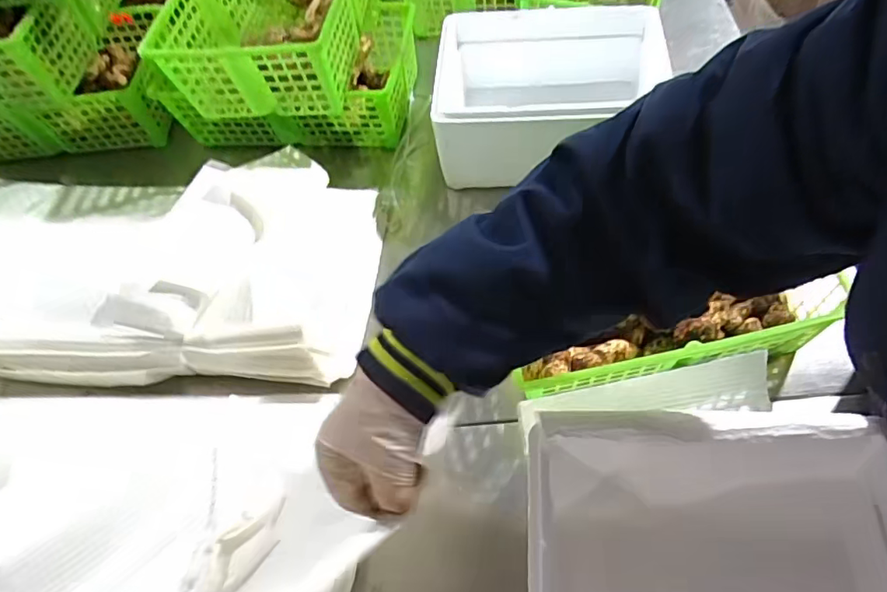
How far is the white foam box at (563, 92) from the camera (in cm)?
73.1
